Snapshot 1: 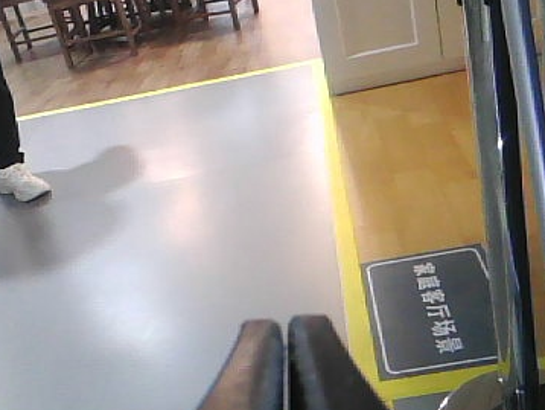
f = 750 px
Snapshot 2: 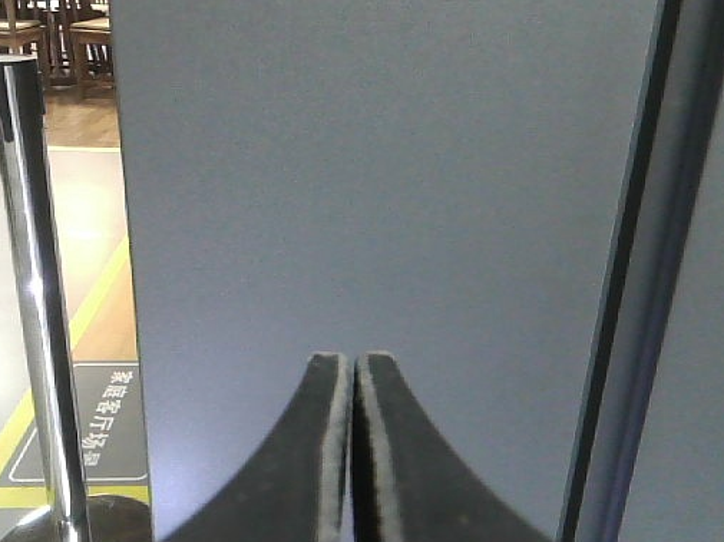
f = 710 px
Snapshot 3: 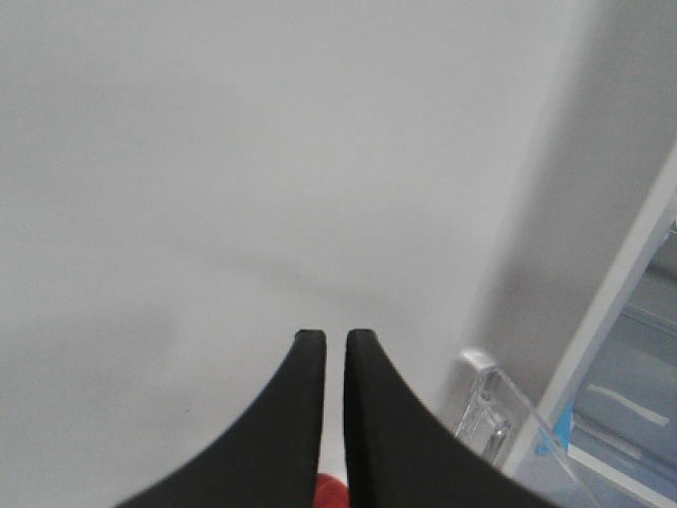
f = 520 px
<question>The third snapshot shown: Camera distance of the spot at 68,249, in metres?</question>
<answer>0.17 m</answer>
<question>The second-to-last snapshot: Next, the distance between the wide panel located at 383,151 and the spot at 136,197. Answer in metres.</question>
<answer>0.18 m</answer>
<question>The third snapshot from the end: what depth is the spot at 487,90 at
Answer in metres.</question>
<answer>1.00 m</answer>
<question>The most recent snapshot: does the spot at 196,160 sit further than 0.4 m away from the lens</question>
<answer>no</answer>
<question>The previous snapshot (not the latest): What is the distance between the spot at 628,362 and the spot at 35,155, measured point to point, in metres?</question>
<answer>0.73 m</answer>
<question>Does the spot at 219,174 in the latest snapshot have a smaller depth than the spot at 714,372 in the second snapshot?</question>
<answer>yes</answer>
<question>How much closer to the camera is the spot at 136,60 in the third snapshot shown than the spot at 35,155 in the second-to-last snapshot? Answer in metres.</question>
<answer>0.72 m</answer>
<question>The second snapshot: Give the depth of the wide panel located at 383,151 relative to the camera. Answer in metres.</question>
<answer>0.49 m</answer>
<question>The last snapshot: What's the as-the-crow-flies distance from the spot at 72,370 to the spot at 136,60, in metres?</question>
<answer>0.11 m</answer>
